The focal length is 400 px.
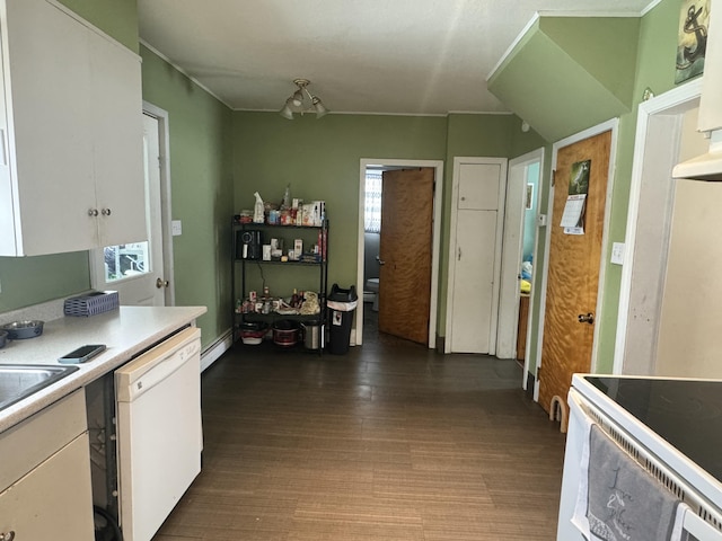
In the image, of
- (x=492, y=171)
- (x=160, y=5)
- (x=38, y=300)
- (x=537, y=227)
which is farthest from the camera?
(x=492, y=171)

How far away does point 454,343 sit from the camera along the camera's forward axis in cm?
432

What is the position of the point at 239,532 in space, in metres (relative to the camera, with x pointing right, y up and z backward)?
(-0.55, -1.18, -1.81)

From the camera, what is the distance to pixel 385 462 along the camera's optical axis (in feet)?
7.71

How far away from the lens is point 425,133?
4223mm

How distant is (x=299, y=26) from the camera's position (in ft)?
7.57

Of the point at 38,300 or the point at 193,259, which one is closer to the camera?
the point at 38,300

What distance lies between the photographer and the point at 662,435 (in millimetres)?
1018

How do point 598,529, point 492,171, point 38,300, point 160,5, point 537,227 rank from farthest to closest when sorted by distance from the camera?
point 492,171
point 537,227
point 160,5
point 38,300
point 598,529

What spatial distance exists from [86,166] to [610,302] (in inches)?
107

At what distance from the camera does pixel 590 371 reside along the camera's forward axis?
2.44 metres

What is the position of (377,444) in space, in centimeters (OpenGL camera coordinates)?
(10, -110, -254)

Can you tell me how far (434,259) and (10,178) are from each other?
357 centimetres

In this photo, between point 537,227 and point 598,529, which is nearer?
point 598,529

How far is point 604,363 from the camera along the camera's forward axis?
2320 millimetres

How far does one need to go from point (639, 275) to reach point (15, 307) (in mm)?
2934

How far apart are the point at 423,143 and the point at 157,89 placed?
2.53 meters

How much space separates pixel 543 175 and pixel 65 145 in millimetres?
3127

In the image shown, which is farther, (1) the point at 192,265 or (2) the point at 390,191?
(2) the point at 390,191

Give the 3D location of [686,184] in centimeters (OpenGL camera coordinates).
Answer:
(174, 46, -215)

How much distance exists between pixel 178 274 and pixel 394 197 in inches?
101

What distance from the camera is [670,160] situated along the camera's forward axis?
2023mm

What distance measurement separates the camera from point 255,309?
4148mm
